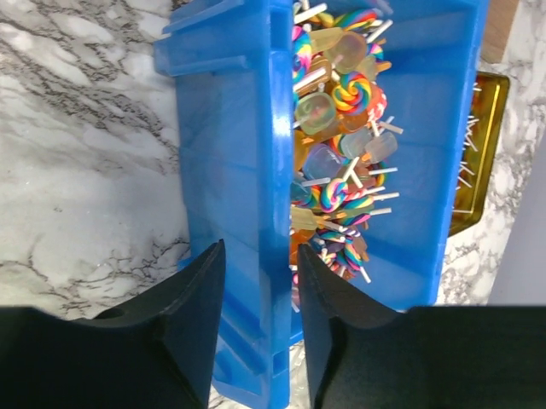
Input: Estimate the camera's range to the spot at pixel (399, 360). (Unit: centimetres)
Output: 3.6 centimetres
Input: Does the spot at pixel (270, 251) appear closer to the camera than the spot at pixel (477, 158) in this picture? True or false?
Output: true
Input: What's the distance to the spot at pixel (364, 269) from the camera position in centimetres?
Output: 27.4 centimetres
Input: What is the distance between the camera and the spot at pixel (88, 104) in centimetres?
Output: 17.5 centimetres
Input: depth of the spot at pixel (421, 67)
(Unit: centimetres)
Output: 20.6 centimetres
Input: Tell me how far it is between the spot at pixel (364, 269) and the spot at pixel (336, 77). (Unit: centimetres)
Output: 15.6 centimetres
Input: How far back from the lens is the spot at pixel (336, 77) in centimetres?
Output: 18.7 centimetres
